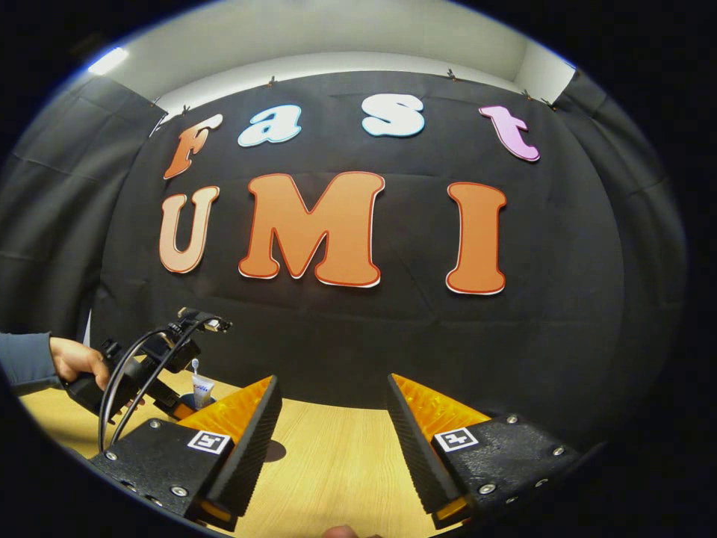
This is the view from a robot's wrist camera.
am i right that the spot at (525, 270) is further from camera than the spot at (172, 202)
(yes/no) No
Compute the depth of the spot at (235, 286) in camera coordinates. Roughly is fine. 64 cm
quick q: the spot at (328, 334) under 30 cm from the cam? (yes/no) No
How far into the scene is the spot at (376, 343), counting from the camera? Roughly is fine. 59 cm
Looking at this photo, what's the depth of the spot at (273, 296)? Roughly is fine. 62 cm
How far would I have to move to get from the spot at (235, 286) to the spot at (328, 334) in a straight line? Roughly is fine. 31 cm
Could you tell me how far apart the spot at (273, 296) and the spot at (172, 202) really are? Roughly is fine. 61 cm
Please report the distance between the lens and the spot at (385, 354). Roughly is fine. 58 cm
